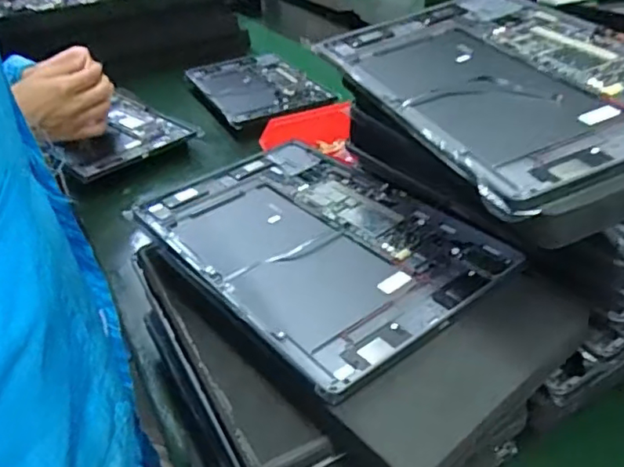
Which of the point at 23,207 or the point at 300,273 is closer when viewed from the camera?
the point at 23,207

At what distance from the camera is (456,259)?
380 millimetres

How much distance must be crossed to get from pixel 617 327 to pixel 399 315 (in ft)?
0.436

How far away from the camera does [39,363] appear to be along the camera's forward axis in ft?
0.860

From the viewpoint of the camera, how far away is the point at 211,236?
42.7 cm

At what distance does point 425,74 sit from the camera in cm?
38.9

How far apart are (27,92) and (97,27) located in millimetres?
327

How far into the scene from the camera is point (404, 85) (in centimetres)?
37.8

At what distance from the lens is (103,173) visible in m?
0.699

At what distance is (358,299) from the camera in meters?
0.359

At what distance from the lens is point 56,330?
28.2 centimetres

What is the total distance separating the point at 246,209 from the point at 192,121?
1.341 feet

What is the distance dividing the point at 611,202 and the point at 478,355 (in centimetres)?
10.4

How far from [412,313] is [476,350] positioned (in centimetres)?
4.3

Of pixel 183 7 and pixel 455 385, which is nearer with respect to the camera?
pixel 455 385

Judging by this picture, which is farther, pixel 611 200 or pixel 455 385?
pixel 455 385

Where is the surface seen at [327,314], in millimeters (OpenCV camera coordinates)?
(9, 49, 350)

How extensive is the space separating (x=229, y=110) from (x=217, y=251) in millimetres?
446

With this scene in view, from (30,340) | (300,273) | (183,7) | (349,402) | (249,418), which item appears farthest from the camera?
(183,7)

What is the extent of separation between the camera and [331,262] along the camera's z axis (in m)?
0.391

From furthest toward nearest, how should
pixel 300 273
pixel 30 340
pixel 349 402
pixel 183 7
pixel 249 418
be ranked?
pixel 183 7
pixel 300 273
pixel 249 418
pixel 349 402
pixel 30 340

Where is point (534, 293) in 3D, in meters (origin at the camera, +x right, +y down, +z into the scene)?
(0.132, 0.036, 0.346)

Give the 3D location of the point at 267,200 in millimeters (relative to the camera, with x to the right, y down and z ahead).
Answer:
(-35, -26, 460)
